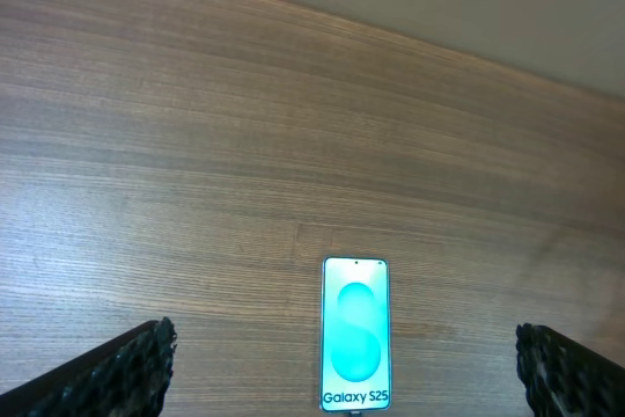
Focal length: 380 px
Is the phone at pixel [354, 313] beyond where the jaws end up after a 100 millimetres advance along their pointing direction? yes
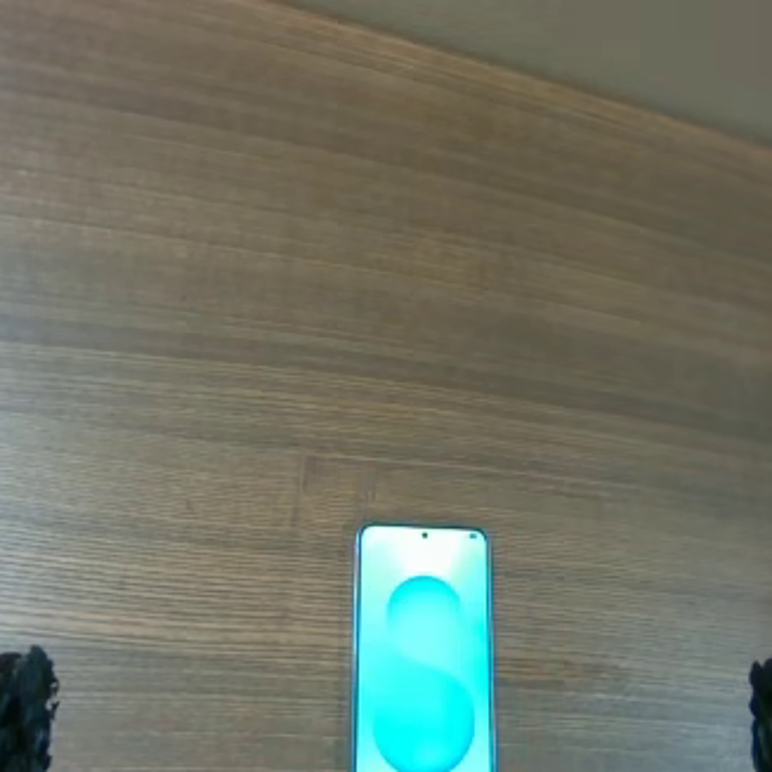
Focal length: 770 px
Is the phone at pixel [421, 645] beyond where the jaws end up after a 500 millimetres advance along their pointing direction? no
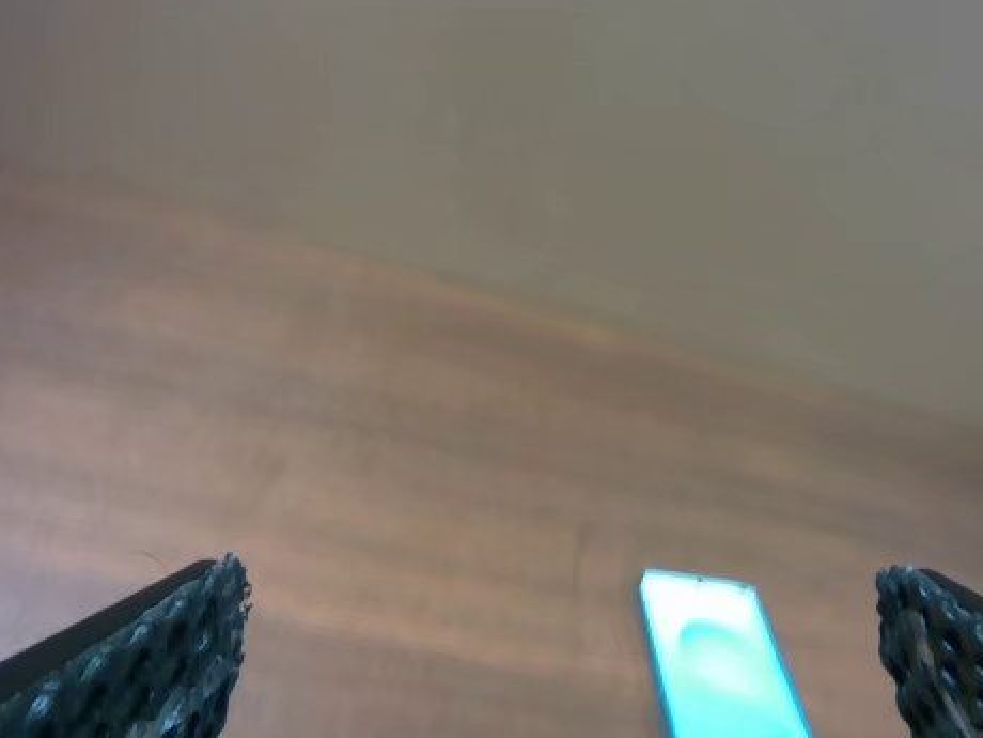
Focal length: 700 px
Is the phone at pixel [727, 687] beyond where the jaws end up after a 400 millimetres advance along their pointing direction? no
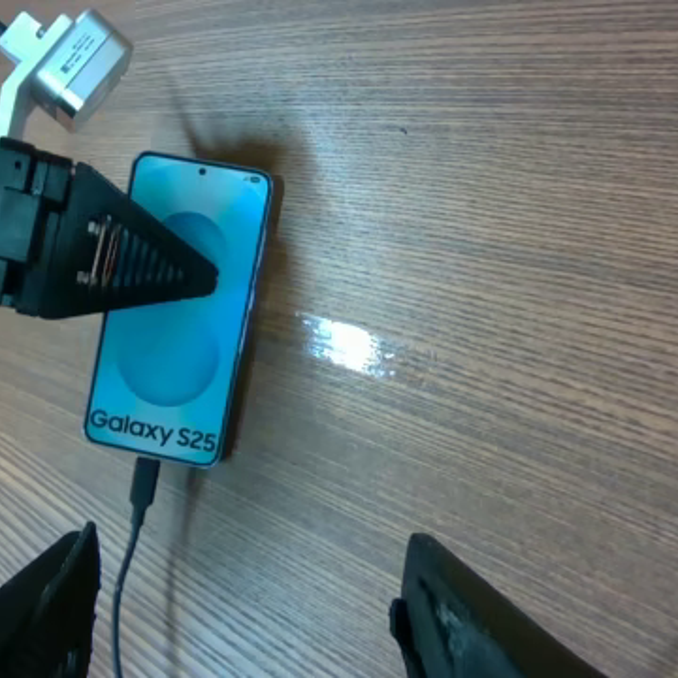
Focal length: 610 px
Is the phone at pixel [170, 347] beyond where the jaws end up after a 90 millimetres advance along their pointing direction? yes
